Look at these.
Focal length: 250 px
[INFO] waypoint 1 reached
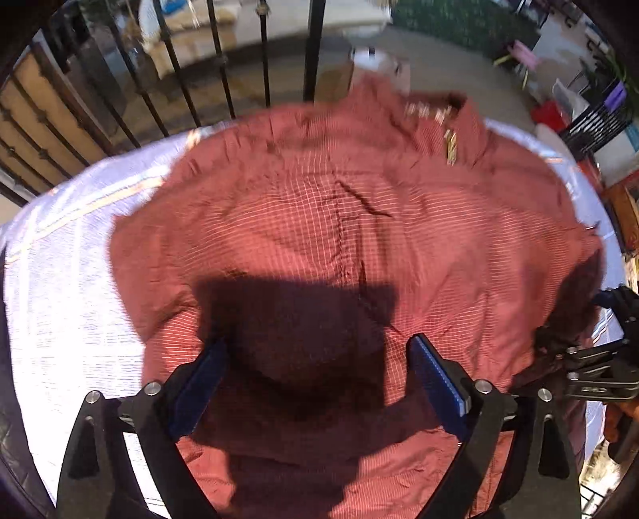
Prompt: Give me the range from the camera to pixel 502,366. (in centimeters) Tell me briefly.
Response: 12.6 cm.

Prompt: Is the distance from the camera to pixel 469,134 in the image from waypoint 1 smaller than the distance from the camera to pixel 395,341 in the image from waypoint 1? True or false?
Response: false

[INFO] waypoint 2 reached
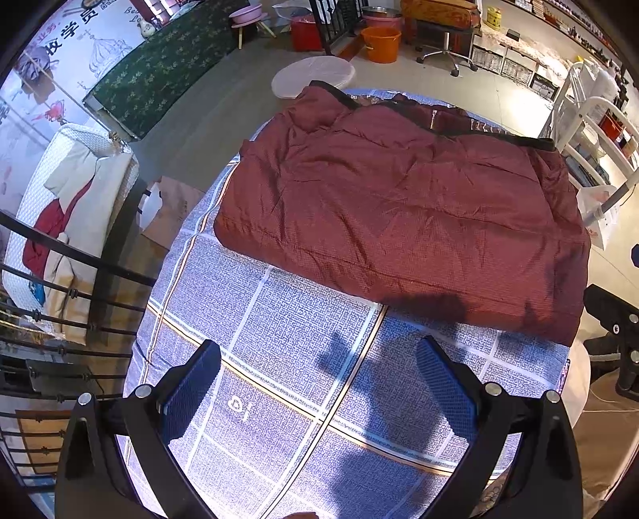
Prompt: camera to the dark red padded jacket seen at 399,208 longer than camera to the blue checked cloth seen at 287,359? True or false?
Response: false

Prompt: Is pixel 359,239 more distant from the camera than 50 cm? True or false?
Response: false

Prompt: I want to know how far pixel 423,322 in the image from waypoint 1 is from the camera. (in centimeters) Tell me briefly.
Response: About 12.4 cm from the camera.

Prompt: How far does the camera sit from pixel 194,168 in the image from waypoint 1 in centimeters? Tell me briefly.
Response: About 14.1 cm.

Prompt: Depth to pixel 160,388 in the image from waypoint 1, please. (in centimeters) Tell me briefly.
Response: Its depth is about 6.4 cm.

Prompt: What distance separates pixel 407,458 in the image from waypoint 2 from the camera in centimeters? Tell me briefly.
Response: The depth is 22.7 cm.

